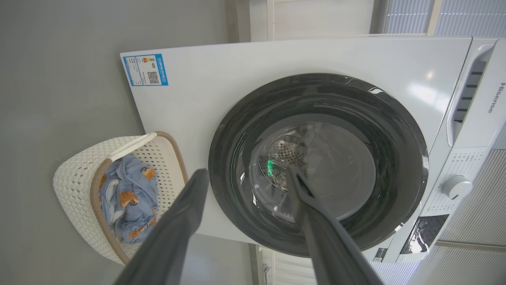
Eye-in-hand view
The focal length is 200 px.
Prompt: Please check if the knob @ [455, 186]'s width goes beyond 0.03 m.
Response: Yes.

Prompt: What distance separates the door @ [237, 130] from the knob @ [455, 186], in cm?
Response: Roughly 45.0 cm in a straight line.

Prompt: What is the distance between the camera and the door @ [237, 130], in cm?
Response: About 39.8 cm from the camera.

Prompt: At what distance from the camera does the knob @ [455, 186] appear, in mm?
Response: The camera is 371 mm from the knob @ [455, 186].

